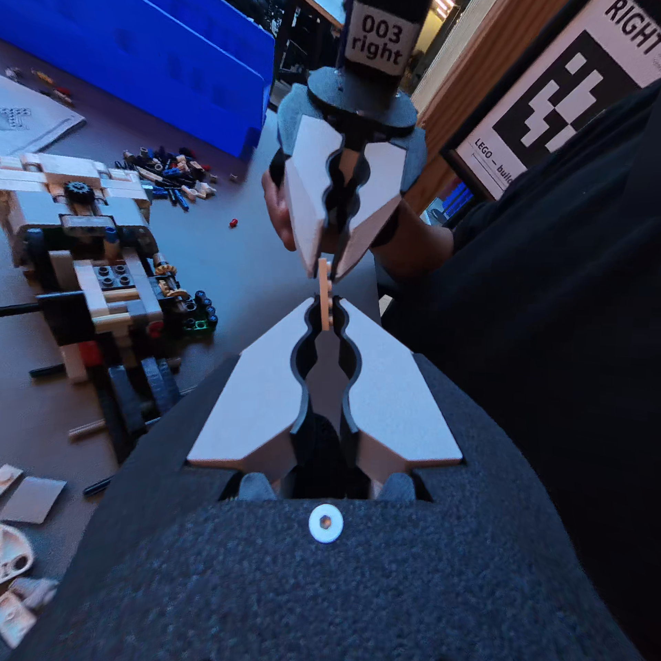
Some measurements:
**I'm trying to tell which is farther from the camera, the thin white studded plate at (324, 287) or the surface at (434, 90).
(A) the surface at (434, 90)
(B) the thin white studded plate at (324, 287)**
A

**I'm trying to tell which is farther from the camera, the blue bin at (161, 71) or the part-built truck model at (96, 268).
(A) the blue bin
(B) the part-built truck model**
A

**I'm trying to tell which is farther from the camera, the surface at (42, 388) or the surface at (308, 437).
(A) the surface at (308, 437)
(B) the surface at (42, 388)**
B

